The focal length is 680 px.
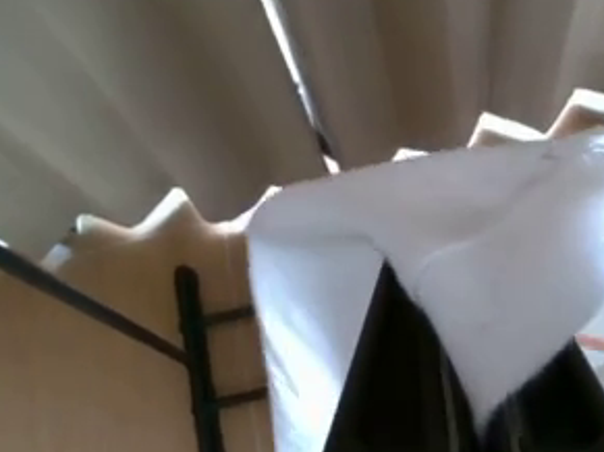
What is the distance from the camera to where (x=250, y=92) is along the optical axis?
978mm

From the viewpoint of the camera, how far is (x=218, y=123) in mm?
1054

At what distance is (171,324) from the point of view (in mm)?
1336

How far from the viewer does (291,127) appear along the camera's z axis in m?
1.072

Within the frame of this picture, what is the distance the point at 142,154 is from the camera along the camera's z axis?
1.114 m

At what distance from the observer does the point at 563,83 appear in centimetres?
108.4

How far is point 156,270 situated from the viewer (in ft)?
4.564

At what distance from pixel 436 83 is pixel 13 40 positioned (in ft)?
1.870

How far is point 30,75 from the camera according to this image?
902mm

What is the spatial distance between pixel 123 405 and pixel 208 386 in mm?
175

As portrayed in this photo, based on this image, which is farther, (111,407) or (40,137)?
(111,407)

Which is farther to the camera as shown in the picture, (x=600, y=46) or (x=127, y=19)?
(x=600, y=46)

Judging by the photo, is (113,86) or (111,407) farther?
(111,407)

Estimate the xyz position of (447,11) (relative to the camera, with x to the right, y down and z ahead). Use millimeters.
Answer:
(191, -279, 880)

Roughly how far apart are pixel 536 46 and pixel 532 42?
0.60 inches

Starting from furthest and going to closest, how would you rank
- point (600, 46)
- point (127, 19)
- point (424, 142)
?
1. point (424, 142)
2. point (600, 46)
3. point (127, 19)

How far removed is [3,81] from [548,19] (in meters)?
0.718

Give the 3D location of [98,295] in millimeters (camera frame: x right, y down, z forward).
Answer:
(-394, 141, 1396)

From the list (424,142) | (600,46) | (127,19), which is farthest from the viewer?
(424,142)

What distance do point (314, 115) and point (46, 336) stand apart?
2.429 ft

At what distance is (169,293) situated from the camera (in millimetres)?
1365

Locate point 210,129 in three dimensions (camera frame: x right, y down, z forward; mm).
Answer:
(-133, -145, 1068)

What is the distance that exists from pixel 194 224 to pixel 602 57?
0.834 metres
